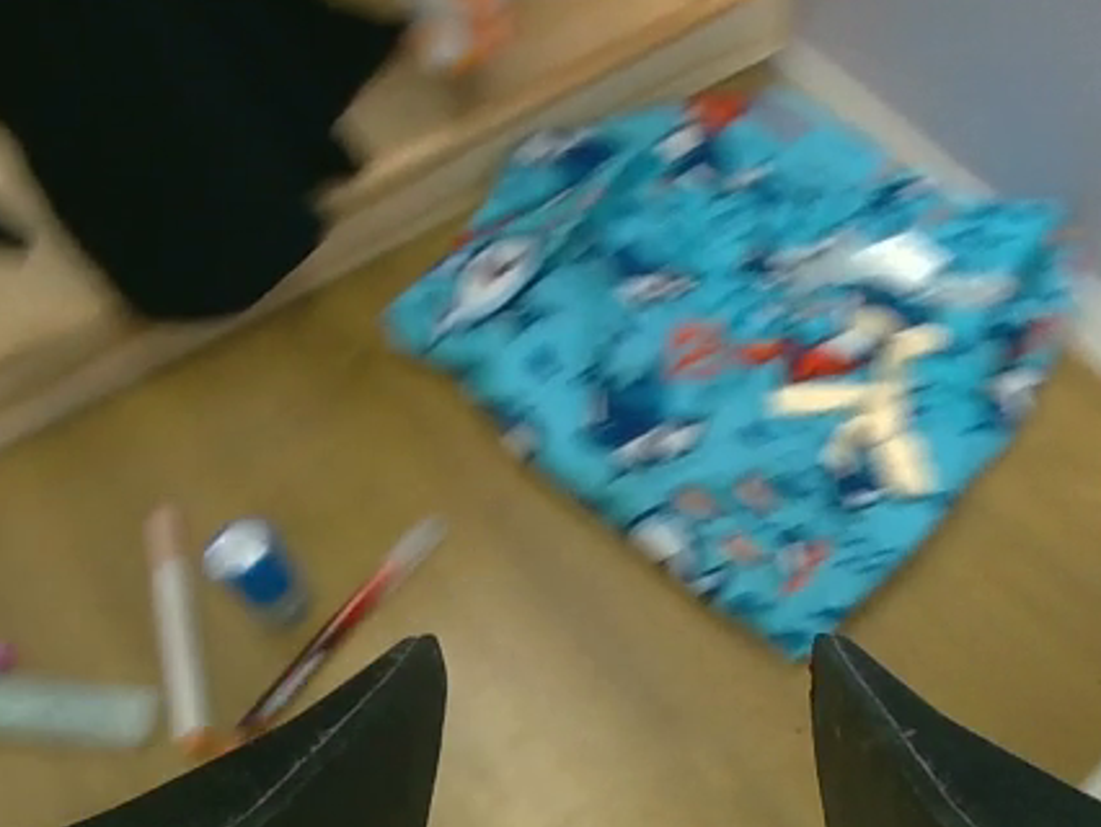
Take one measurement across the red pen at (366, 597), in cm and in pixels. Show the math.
True size ≈ 13.1 cm
Endpoints: (242, 732), (439, 520)
Apparent size = sqrt((439 - 242)^2 + (732 - 520)^2) = 289 px
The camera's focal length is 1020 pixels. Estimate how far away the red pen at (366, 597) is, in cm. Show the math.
Depth = focal length * true size / apparent size = 1020 * 13.1 / 289 = 46.2 cm
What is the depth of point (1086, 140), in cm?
53.2
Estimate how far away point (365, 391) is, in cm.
53.6
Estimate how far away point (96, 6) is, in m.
0.336
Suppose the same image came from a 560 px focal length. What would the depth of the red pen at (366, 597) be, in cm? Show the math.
Depth = focal length * true size / apparent size = 560 * 13.1 / 289 = 25.4 cm
